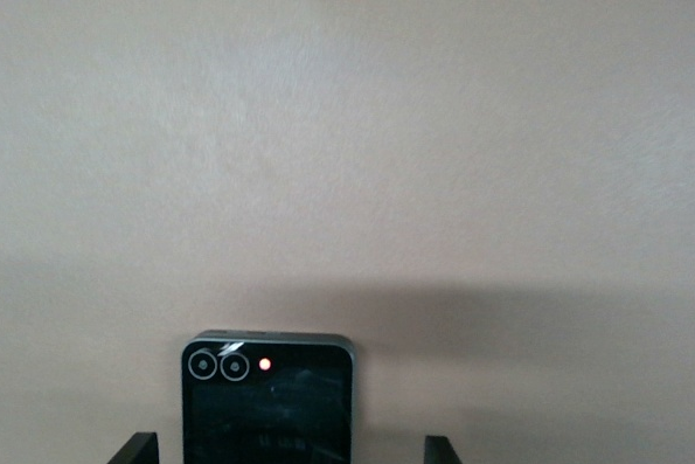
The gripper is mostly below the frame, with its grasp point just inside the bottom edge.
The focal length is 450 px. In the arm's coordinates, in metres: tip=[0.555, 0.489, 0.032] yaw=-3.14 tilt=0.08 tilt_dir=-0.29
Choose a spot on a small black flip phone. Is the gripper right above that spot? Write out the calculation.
Small black flip phone: pixel (268, 430)
Where the gripper would land: (302, 422)
Offset right in the picture ≈ -0.014 m
Offset up in the picture ≈ -0.004 m
Picture right, in the arm's axes = (cos(yaw), sin(yaw)) = (cos(-3.14), sin(-3.14)) = (-1.000, -0.002)
Picture up, in the arm's axes = (-sin(yaw), cos(yaw)) = (0.002, -1.000)
Move = offset right × picture right + offset up × picture up = -0.014 × (-1.000, -0.002) + (-0.004) × (0.002, -1.000) = (0.014, 0.004) m
Target = tip + move = (0.555, 0.489) + (0.014, 0.004) = (0.569, 0.493) m
Length of the move = √(0.014² + 0.004²) = 0.015 m
Lined up (within 0.02 m)? 0.015 < 0.02, so yes
